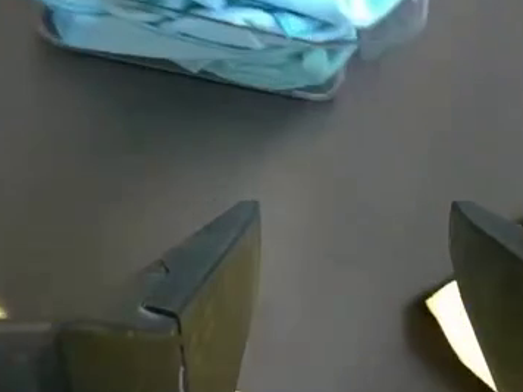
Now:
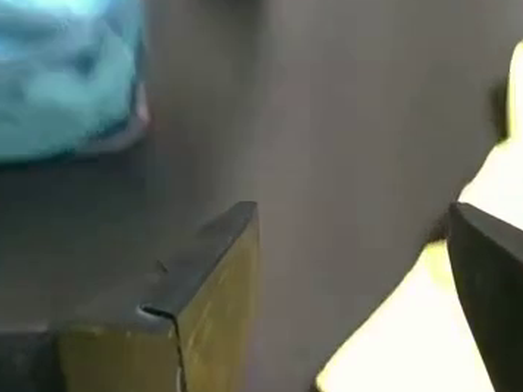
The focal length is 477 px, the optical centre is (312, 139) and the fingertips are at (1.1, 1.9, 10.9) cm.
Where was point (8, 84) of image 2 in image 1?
[296, 52]
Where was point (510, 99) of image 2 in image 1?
out of view
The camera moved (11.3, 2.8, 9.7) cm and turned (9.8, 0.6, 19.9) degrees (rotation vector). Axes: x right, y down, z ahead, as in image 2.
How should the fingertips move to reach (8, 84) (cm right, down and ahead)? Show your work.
Match in image 1: (296, 52)
Lens distortion: small
Corrected for the turn = (296, 52) rotated by (-9.8, -0.6, -19.9) degrees = (277, 144)
Disparity in x = 277 - 8 = 269 px
Pixels from centre = 277 - 312 = -35 px
Depth = (focal length × move right - pixels from centre × move ahead) / disparity = (477 × 11.3 - (-35) × 9.7) / 269 = (5390.1 - (-339.5)) / 269 = 5729.6 / 269 = 21.3 cm
Right of the camera = (x - centre x) × depth / focal length = (8 - 312) × 21.3 / 477 = -13.6 cm
Down from the camera = (y - centre y) × depth / focal length = (84 - 139) × 21.3 / 477 = -2.5 cm
From the fingertips = (right, down, depth) - fingertips = (-13.6, -2.5, 21.3) - (1.1, 1.9, 10.9) = (-14.7, -4.4, 10.4) cm
Would closing now pinch that exact spot? no
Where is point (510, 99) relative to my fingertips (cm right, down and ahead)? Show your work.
Match in image 1: out of view, so can't triangulate
Estimated depth ≈ 31.6 cm
Right of the camera = (x - centre x) × depth / focal length = (510 - 312) × 31.6 / 477 = 13.1 cm
Down from the camera = (y - centre y) × depth / focal length = (99 - 139) × 31.6 / 477 = -2.6 cm
From the fingertips = (right, down, depth) - fingertips = (13.1, -2.6, 31.6) - (1.1, 1.9, 10.9) = (12.0, -4.5, 20.7) cm
Would closing now pinch that exact spot? no
